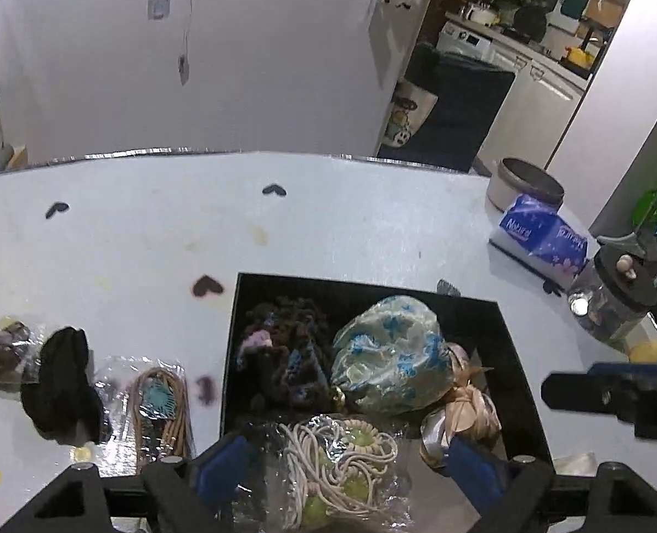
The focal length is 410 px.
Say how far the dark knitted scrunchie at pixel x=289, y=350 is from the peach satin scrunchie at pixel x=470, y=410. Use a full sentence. A string stretched from the dark knitted scrunchie at pixel x=289, y=350 to the peach satin scrunchie at pixel x=470, y=410 would measure 13.3cm.
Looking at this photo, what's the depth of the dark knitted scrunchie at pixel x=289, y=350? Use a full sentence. The range from the camera to the dark knitted scrunchie at pixel x=289, y=350 is 23.5cm.
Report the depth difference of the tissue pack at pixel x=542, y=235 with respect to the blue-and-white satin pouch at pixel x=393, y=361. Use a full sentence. The tissue pack at pixel x=542, y=235 is farther from the camera than the blue-and-white satin pouch at pixel x=393, y=361 by 19.0cm.
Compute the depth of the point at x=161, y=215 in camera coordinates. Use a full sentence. Judging by eye, the point at x=161, y=215 is 40.8cm from the camera.
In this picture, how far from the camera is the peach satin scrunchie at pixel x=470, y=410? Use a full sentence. The estimated depth of the peach satin scrunchie at pixel x=470, y=410 from the camera is 25.8cm.
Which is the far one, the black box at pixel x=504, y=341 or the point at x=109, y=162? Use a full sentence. As for the black box at pixel x=504, y=341 and the point at x=109, y=162, the farther away is the point at x=109, y=162.
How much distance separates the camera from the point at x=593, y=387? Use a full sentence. The point at x=593, y=387 appears at a camera distance of 15.4cm.
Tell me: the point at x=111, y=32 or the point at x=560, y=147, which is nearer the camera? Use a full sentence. In the depth comparison of the point at x=111, y=32 and the point at x=560, y=147, the closer one is the point at x=111, y=32.
